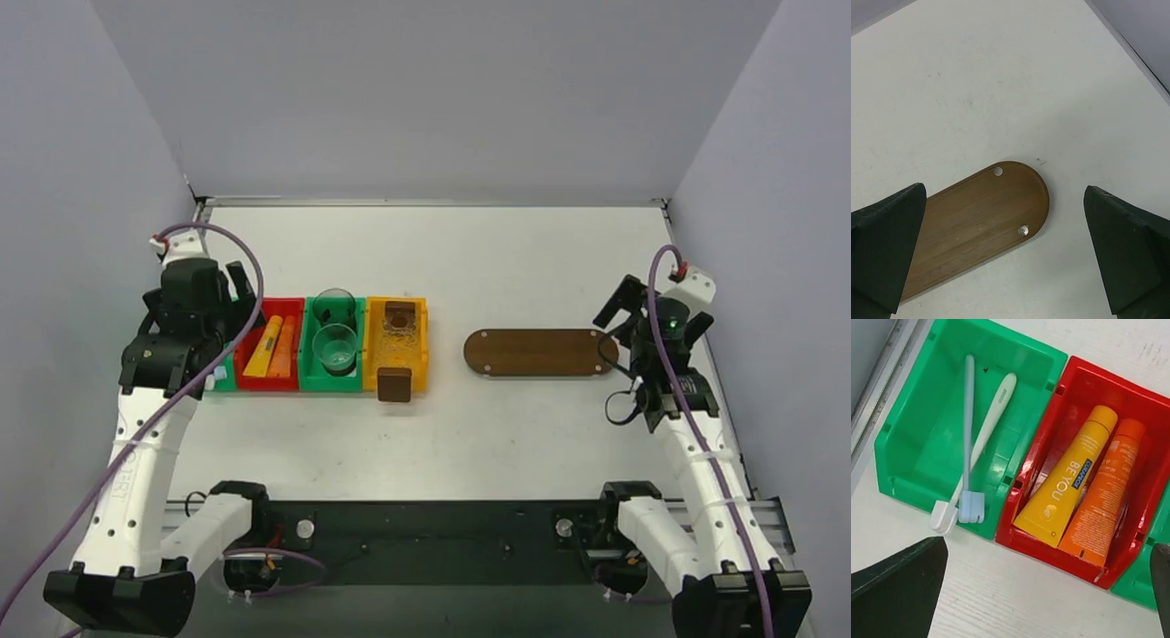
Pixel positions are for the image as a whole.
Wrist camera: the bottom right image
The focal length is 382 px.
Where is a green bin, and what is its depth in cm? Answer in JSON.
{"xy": [908, 453], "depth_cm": 37.2}
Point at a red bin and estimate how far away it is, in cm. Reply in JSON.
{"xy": [1128, 388], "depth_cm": 33.9}
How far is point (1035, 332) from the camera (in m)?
0.416
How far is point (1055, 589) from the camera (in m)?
0.395
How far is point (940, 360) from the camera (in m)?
0.355
